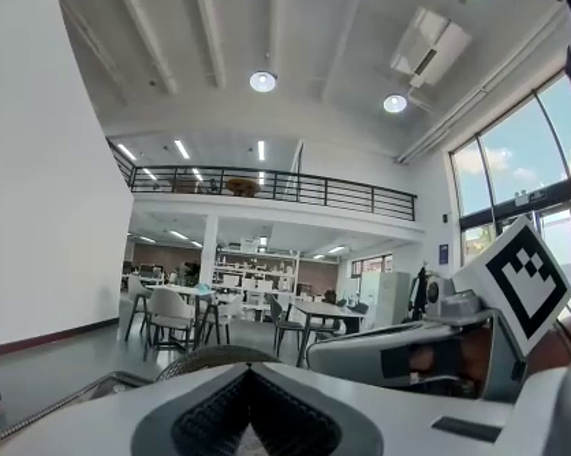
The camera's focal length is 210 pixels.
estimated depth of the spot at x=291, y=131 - 5.68 meters
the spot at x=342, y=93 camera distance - 5.18 meters
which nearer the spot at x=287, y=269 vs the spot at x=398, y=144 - the spot at x=287, y=269
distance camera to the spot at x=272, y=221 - 4.76 meters
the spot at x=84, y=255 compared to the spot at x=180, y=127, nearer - the spot at x=84, y=255
